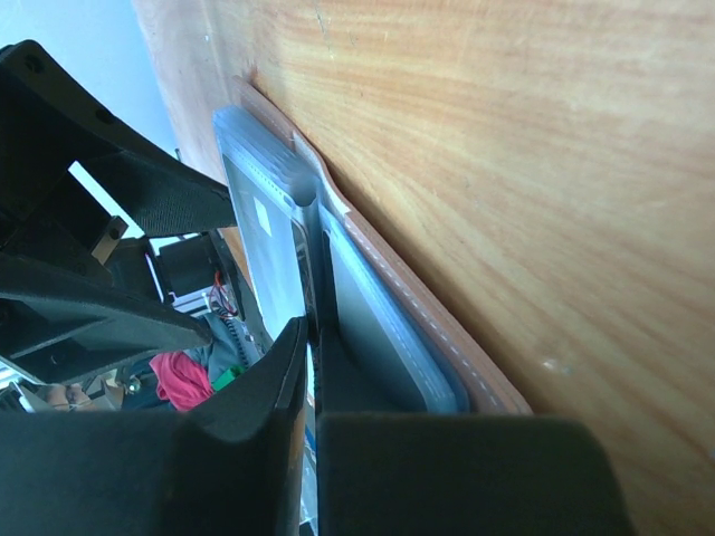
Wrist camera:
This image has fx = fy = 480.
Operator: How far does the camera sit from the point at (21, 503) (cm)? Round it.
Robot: The point at (21, 503) sits about 3 centimeters away.
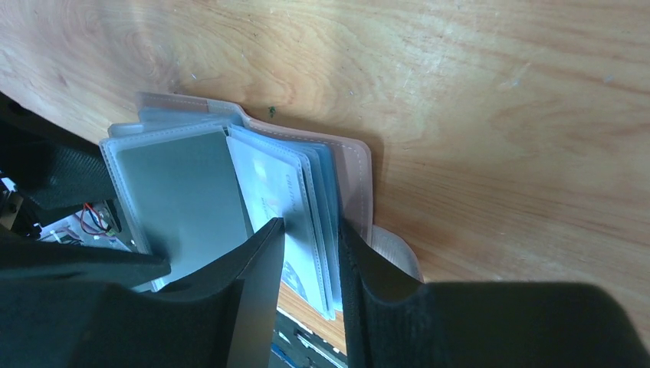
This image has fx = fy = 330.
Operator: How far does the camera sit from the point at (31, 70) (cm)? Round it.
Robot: The point at (31, 70) sits about 38 centimeters away.
